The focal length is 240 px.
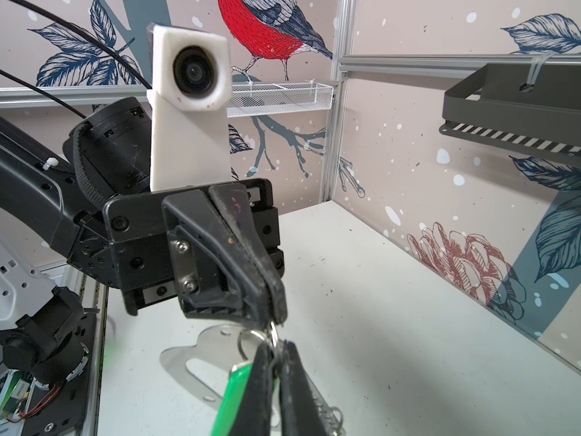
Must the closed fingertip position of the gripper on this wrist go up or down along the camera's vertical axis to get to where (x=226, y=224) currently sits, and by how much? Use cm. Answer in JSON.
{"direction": "up", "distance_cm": 4.6}

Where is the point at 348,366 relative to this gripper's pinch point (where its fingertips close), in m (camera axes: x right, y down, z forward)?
(0.103, 0.186, 0.329)

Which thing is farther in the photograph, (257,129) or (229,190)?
(257,129)

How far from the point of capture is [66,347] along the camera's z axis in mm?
357

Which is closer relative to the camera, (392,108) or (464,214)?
(464,214)

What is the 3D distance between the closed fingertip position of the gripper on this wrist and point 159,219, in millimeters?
87

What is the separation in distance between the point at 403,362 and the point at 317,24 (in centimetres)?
77.8

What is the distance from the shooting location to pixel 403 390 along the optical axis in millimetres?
400

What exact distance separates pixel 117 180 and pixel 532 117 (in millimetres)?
466

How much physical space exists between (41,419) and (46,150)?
0.369 meters

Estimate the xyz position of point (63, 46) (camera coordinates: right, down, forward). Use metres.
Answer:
(-0.440, -0.311, 0.445)

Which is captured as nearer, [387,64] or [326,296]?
[326,296]

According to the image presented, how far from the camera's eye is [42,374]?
0.338m

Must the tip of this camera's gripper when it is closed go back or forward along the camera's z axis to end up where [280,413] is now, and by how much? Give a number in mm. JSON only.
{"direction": "back", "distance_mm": 24}

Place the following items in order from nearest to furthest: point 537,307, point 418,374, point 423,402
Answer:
point 423,402
point 418,374
point 537,307

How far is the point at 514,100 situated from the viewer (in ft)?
1.394

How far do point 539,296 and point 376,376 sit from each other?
0.357 meters

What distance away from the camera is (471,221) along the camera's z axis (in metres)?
0.566

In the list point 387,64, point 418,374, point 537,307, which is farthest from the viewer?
point 387,64

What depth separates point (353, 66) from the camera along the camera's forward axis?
693mm

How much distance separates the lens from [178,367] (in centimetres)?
40.4

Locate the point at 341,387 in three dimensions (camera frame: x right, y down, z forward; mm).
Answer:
(80, 252, 398)

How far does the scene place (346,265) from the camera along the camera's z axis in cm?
62.9

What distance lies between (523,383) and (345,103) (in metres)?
0.726

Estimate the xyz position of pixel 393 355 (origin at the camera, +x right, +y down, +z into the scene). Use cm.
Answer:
(17.9, 22.6, 44.6)

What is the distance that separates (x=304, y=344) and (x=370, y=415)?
0.135 meters

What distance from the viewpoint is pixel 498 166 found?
19.86 inches
